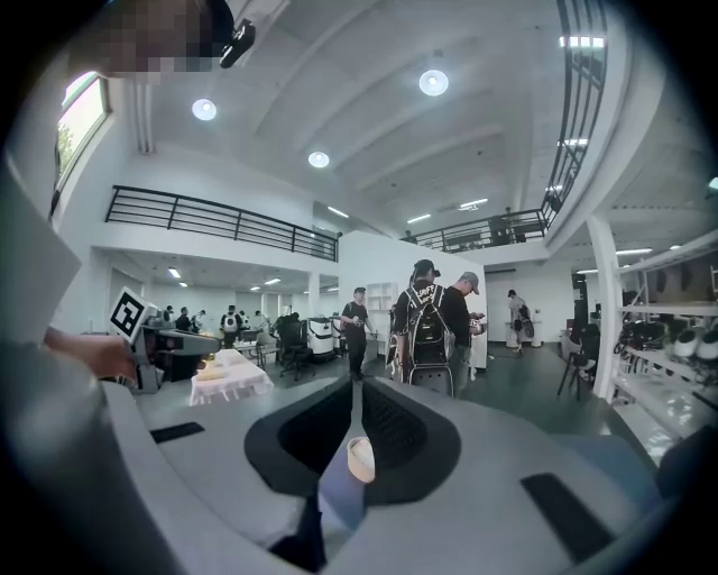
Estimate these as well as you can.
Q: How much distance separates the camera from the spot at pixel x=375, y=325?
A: Approx. 3.96 m.
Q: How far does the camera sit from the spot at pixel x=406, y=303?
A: Approx. 1.38 m.
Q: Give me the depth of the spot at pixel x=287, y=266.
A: Approx. 4.07 m.
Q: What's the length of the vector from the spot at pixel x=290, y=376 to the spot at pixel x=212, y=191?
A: Approx. 4.53 m.
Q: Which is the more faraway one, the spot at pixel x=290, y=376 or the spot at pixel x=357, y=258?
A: The spot at pixel x=357, y=258.
